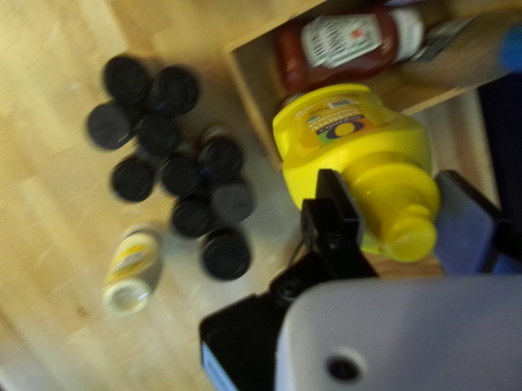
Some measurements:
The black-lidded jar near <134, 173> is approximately four centimetres in width.
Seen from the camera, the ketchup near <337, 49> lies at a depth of forty centimetres.
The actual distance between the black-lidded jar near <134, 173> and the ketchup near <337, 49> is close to twenty-four centimetres.
